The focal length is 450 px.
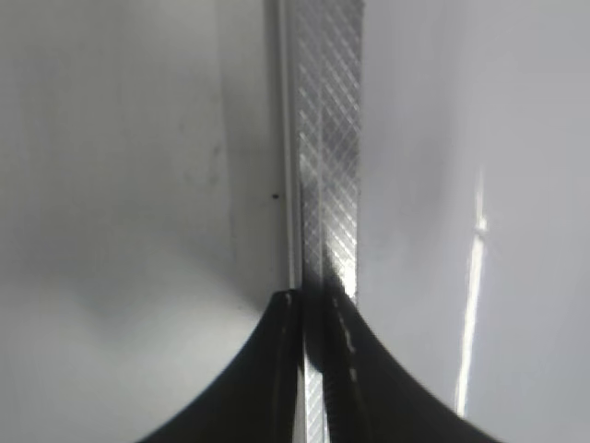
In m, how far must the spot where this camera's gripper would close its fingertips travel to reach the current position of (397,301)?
0.030

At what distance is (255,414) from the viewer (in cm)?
6.8

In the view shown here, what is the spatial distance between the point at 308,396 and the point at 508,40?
4.18 inches

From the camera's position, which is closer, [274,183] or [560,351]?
[274,183]

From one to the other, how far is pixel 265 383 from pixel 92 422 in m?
0.071

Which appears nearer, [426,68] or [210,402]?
[210,402]

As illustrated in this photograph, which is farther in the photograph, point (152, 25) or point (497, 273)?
point (497, 273)

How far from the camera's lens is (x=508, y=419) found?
159 mm

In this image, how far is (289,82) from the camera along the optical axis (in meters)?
0.104

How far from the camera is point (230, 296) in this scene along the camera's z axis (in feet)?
0.400

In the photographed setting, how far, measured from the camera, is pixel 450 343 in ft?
0.466

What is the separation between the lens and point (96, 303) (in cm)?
11.4

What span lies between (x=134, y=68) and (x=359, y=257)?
0.073 meters

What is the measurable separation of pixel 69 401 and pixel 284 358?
0.224ft

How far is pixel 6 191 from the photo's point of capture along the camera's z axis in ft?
0.330

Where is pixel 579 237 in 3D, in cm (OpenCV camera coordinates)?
(8.8, 1.0, 14.2)

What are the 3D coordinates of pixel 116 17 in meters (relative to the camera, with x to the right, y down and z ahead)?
(-0.037, -0.040, 0.096)

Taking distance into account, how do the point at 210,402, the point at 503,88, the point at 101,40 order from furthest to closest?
the point at 503,88 > the point at 101,40 > the point at 210,402

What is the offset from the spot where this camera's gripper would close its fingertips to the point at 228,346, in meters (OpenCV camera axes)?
(-0.021, 0.003, 0.006)

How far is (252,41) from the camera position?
0.103 m

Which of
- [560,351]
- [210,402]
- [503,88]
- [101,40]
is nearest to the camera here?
[210,402]

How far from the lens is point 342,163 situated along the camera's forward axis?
10.6cm

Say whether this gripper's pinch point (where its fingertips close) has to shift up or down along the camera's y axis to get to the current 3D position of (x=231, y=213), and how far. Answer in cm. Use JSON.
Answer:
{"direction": "up", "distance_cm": 3.4}

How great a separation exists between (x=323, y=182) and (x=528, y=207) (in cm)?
6.9

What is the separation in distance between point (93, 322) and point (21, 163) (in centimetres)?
4.2

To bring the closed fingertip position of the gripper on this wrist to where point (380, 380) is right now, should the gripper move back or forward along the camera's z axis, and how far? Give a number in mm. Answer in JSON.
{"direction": "back", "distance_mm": 43}

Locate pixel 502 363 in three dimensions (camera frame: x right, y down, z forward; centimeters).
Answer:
(6.8, 5.1, 15.0)
